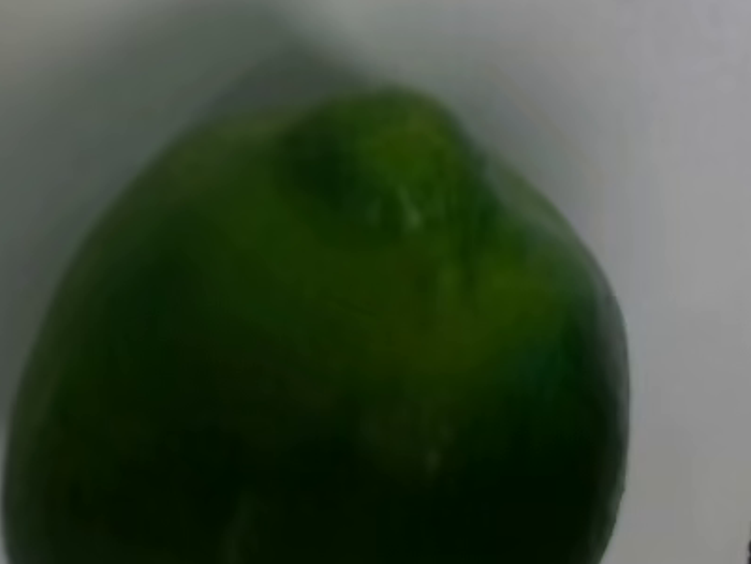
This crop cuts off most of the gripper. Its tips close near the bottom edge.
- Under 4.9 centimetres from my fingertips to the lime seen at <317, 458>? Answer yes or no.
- yes
